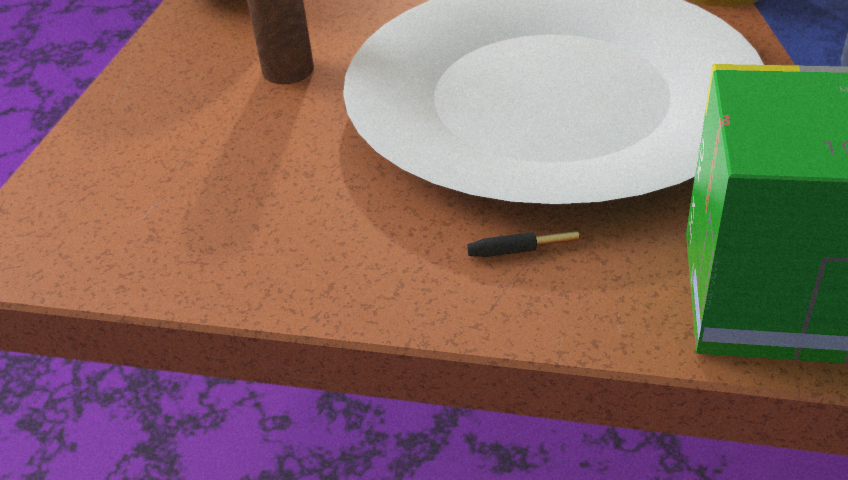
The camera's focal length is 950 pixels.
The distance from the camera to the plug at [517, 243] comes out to 369 millimeters.
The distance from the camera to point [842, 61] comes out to 459 millimeters.
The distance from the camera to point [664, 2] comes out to 490 millimeters.
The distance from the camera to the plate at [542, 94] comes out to 451 millimeters.
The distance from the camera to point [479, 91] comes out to 457 millimeters.
